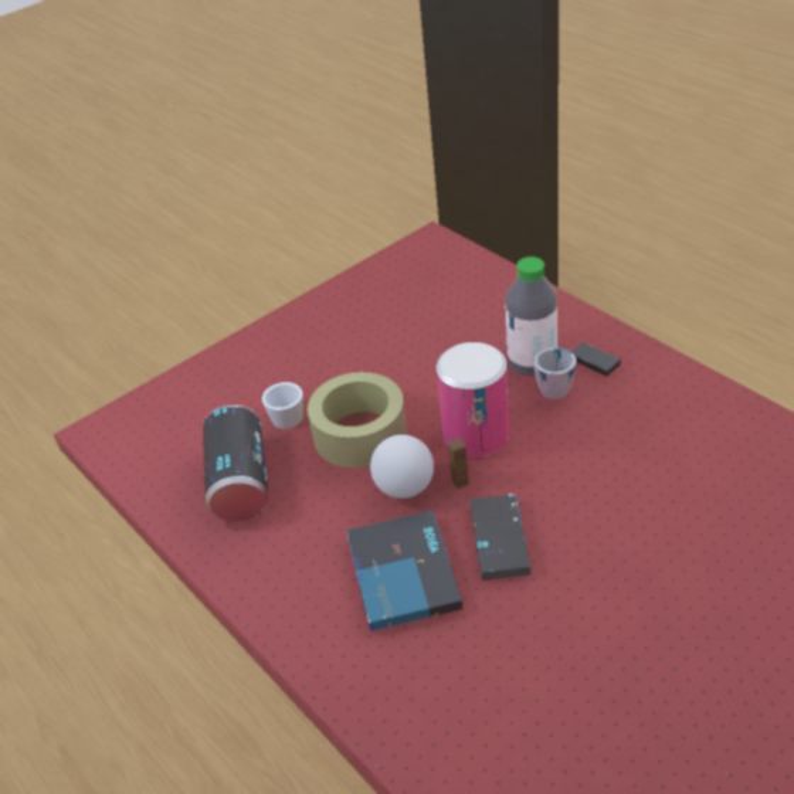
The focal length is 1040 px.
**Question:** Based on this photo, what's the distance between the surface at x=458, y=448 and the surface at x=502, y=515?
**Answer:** 8 cm

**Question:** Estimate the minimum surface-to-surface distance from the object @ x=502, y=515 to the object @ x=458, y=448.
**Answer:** 3 cm

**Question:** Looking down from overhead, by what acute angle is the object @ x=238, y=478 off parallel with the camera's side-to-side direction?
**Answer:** 80 degrees

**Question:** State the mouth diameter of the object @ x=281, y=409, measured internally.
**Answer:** 4 cm

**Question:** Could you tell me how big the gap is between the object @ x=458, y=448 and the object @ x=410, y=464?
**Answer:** 2 cm

